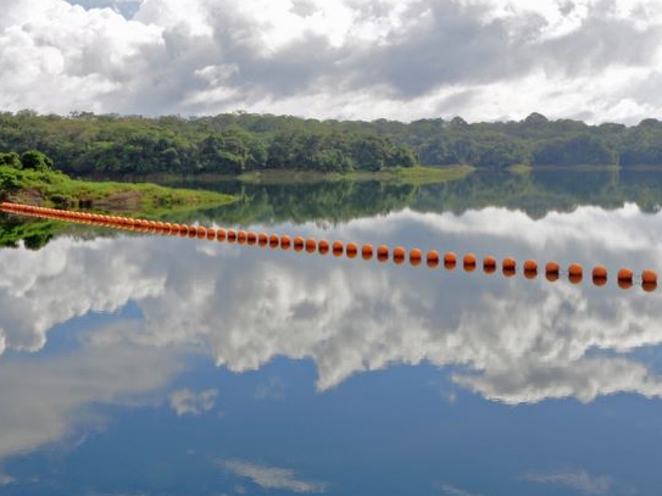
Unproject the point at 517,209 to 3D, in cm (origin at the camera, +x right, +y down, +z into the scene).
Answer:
(996, -211, 4506)

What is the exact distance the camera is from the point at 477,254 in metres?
25.2

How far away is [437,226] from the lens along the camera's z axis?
34.9 m

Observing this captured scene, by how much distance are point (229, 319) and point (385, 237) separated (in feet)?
49.8

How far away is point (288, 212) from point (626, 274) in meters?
23.9

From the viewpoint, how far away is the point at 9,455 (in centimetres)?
927

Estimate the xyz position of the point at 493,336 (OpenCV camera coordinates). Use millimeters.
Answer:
(2740, 1498, 14376)

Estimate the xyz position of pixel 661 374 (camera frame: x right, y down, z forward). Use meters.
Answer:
(4.76, 1.82, 12.36)

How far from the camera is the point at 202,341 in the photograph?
46.1 feet

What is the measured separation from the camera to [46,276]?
20630mm

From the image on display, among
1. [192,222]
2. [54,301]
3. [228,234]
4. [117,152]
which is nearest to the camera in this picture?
[54,301]

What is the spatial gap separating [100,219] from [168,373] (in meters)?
25.2

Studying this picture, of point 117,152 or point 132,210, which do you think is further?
point 117,152

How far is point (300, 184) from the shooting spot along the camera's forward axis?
2994 inches

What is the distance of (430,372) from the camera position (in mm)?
12346

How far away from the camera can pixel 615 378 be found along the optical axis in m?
12.1

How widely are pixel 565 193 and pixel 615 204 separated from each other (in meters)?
14.3

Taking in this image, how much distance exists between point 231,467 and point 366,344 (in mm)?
5323

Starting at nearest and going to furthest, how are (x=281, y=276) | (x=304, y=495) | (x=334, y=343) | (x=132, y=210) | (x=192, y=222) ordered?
(x=304, y=495) → (x=334, y=343) → (x=281, y=276) → (x=192, y=222) → (x=132, y=210)

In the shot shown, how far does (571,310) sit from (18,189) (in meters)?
34.2

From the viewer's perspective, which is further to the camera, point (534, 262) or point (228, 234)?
point (228, 234)

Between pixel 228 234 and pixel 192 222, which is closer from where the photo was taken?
pixel 228 234

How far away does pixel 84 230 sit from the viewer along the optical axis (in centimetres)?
3141
